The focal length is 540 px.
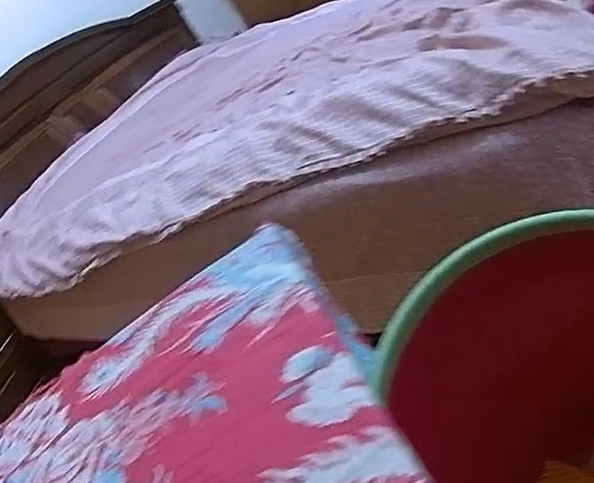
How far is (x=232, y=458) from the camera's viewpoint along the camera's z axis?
0.908 ft

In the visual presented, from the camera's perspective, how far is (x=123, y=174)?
1.489 meters

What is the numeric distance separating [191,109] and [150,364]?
4.825ft

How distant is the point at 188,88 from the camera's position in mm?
2114

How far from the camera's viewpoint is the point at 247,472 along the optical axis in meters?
0.263

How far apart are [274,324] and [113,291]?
1.014m

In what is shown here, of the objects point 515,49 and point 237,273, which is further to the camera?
point 515,49

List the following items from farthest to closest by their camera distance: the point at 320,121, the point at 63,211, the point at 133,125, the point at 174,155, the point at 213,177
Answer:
1. the point at 133,125
2. the point at 63,211
3. the point at 174,155
4. the point at 213,177
5. the point at 320,121

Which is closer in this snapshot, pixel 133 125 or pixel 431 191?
pixel 431 191

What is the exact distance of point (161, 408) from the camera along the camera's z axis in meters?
0.355

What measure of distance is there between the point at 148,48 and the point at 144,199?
6.338 feet

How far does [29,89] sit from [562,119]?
233.0 cm

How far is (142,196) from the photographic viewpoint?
116.9 cm

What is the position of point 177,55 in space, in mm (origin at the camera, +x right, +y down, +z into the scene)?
(-665, -1069, 2880)

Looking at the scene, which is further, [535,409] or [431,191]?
[431,191]

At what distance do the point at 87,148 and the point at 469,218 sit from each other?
68.10 inches

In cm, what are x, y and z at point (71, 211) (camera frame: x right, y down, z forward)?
(-64.0, -11.2, 146.6)

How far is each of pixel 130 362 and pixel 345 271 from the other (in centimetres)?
47.4

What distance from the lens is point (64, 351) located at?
1.747m

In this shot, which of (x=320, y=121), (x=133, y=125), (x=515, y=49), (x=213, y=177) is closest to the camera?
(x=515, y=49)

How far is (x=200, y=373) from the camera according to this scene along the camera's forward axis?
363 mm

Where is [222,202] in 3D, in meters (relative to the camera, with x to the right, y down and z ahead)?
(-0.128, -0.070, 0.940)

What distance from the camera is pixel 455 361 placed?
35.3 cm
